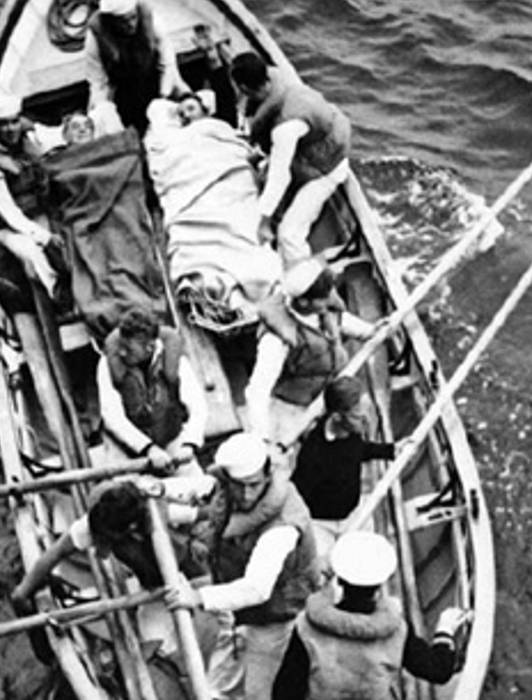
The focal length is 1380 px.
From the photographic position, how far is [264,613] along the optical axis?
882 cm

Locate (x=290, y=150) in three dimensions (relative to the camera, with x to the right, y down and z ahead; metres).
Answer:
(0.20, -1.64, 11.42)

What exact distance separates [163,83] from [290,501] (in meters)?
5.32

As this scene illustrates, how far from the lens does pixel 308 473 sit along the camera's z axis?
31.2 feet

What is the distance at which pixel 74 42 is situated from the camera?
1424cm

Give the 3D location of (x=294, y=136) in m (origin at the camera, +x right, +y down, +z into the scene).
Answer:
(0.23, -1.75, 11.42)

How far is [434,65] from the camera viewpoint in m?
16.4

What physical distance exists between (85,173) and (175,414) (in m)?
2.71

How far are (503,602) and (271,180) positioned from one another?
12.8 ft

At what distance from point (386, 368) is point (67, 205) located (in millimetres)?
3006

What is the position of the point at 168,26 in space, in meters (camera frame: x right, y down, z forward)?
(-1.01, -3.34, 14.35)

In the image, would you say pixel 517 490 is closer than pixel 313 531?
No

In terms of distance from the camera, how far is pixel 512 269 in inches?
536

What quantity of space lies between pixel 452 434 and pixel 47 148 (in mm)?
4829

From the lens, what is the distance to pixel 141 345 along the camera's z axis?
32.9 ft

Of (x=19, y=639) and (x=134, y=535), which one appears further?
(x=19, y=639)

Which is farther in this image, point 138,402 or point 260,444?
point 138,402

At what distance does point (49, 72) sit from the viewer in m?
13.8

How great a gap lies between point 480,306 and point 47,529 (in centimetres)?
512

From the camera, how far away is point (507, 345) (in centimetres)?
1292

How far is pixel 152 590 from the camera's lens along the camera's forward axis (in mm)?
8336
